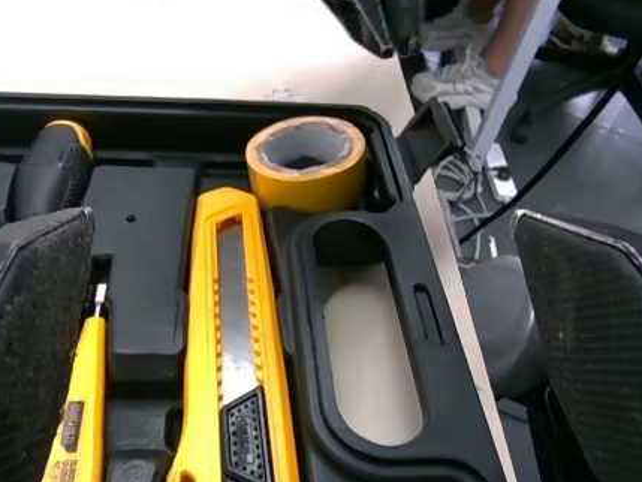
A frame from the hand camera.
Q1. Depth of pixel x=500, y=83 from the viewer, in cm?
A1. 136.0 cm

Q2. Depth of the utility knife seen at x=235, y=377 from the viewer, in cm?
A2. 17.0 cm

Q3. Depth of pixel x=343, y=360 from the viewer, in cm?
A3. 19.7 cm

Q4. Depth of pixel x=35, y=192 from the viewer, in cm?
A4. 20.3 cm

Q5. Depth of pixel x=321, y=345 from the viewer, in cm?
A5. 17.5 cm

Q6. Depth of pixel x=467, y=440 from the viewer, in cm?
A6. 15.7 cm

